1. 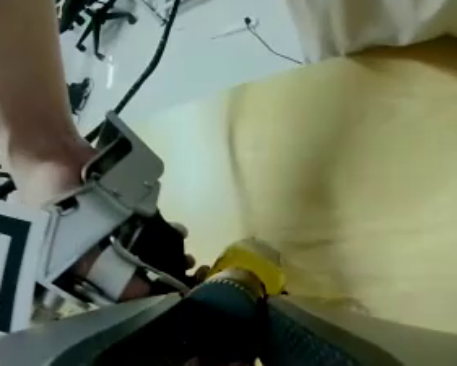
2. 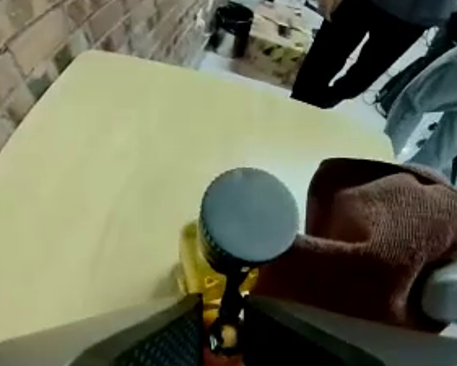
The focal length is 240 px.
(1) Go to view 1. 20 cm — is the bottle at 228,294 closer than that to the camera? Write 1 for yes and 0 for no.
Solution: 1
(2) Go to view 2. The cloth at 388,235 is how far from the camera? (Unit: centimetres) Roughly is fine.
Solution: 8
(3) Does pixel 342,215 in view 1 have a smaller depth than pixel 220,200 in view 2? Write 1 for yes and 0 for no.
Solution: 0
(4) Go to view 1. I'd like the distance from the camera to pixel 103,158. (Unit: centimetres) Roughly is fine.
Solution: 16
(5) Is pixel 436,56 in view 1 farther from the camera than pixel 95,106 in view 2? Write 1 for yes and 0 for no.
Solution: 0
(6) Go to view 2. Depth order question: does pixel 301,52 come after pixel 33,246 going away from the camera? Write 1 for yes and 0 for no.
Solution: 1
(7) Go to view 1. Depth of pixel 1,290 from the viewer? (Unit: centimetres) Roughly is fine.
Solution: 8
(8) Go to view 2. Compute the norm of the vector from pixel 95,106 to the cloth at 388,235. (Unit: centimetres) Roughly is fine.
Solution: 38
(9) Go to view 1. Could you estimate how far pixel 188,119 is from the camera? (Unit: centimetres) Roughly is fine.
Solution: 35
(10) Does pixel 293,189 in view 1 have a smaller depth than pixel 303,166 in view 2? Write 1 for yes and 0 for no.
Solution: 1
